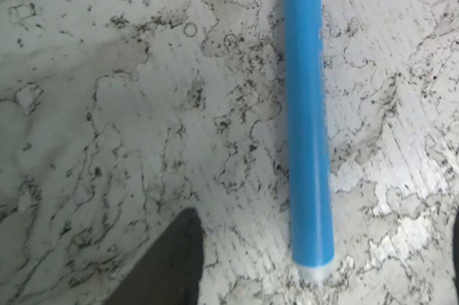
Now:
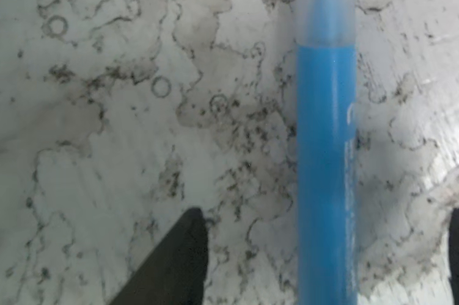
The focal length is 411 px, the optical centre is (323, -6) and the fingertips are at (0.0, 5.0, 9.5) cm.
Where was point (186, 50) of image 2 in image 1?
[208, 5]
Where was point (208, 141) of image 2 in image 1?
[222, 66]
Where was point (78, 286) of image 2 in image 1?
[123, 180]
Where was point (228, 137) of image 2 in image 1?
[236, 63]
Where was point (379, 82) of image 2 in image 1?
[336, 23]
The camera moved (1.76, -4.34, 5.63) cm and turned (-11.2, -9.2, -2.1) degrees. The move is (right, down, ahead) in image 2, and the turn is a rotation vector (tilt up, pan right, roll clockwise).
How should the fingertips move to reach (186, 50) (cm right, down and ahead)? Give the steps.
In image 1: (208, 5)
Lens distortion: small
With the camera's turn undone = (208, 5) rotated by (11.2, 9.2, 2.1) degrees = (277, -78)
Disparity in y = -78 - 50 = -128 px
Pixels from centre = -78 - (-6) = -72 px
Depth = (focal length * move down - pixels from centre * move ahead) / disparity = (411 * (-4.34) - (-72) * 5.63) / (-128) = (-1783.74 - (-405.36)) / (-128) = -1378.38 / (-128) = 10.8 cm
Right of the camera = (x - centre x) * depth / focal length = (186 - 323) * 10.8 / 411 = -3.6 cm
Down from the camera = (y - centre y) * depth / focal length = (50 - (-6)) * 10.8 / 411 = 1.5 cm
From the fingertips = (right, down, depth) - fingertips = (-3.6, 1.5, 10.8) - (0.0, 5.0, 9.5) = (-3.6, -3.5, 1.3) cm
Is that point where the fingertips would close? no
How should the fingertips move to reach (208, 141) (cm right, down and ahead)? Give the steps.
In image 1: (222, 66)
Lens distortion: small
With the camera's turn undone = (222, 66) rotated by (11.2, 9.2, 2.1) degrees = (290, -18)
Disparity in y = -18 - 141 = -159 px
Pixels from centre = -18 - (-6) = -12 px
Depth = (focal length * move down - pixels from centre * move ahead) / disparity = (411 * (-4.34) - (-12) * 5.63) / (-159) = (-1783.74 - (-67.56)) / (-159) = -1716.18 / (-159) = 10.8 cm
Right of the camera: about -3.0 cm
Down from the camera: about 3.6 cm
From the fingertips = (right, down, depth) - fingertips = (-3.0, 3.6, 10.8) - (0.0, 5.0, 9.5) = (-3.0, -1.4, 1.3) cm
Is that point where the fingertips would close? no
